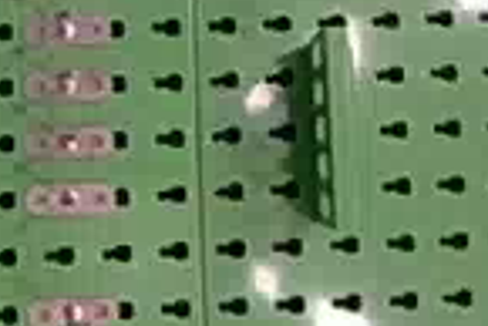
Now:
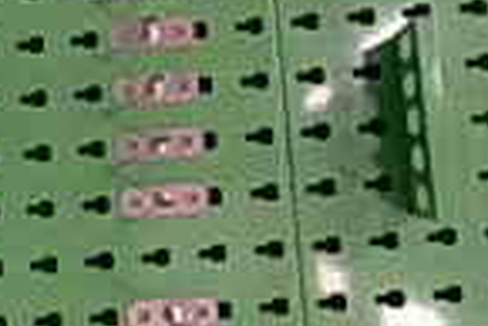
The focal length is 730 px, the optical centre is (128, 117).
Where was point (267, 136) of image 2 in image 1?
[178, 138]
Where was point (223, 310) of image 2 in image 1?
[125, 311]
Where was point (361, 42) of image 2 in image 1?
[276, 48]
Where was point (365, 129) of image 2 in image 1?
[274, 135]
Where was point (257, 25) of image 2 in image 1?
[174, 26]
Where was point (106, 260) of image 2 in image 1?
[8, 257]
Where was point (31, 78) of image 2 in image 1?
out of view
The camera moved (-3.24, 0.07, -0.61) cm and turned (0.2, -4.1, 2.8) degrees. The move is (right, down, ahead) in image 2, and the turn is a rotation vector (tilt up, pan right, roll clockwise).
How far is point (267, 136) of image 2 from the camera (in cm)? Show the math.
Match in image 1: (178, 138)
Lens distortion: small
Corrected for the turn = (178, 138) rotated by (-0.2, 4.1, -2.8) degrees = (232, 137)
Disparity in x = 232 - 267 = -35 px
Pixels from centre = 232 - 128 = 104 px
Depth = (focal length * move right - pixels from centre * move ahead) / disparity = (730 * (-3.24) - 104 * (-0.61)) / (-35) = (-2365.2 - (-63.44)) / (-35) = -2301.76 / (-35) = 65.8 cm
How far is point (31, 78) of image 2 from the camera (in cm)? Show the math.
Match in image 1: out of view, so can't triangulate
Depth by eye ≈ 66.6 cm
